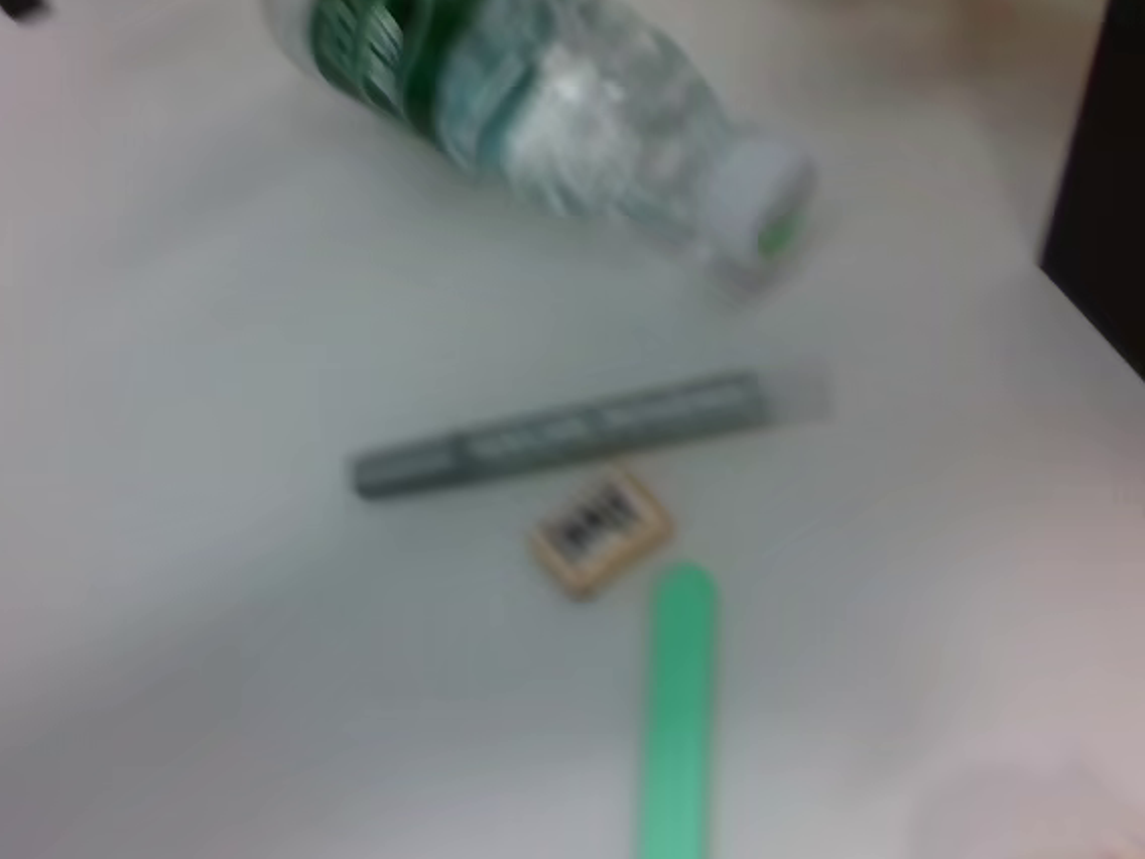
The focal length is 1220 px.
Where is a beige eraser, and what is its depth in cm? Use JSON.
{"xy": [613, 523], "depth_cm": 31.0}
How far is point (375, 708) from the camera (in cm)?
31.5
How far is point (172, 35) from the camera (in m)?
0.440
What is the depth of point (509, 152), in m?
0.333
